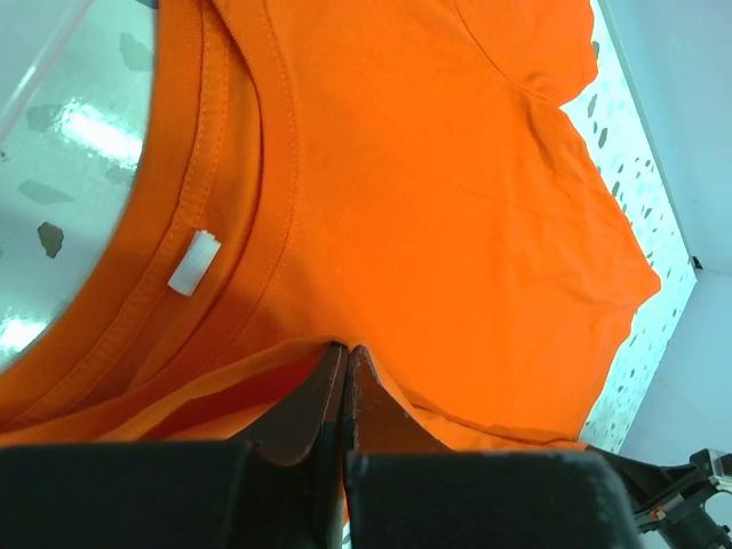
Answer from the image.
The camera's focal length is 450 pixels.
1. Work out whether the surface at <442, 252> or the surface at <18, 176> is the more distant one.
The surface at <442, 252>
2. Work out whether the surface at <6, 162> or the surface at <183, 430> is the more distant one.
The surface at <183, 430>
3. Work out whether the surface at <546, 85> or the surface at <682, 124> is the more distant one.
The surface at <682, 124>
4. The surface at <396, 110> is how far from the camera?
About 0.235 m
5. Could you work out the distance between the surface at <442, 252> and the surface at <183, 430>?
About 0.183 m
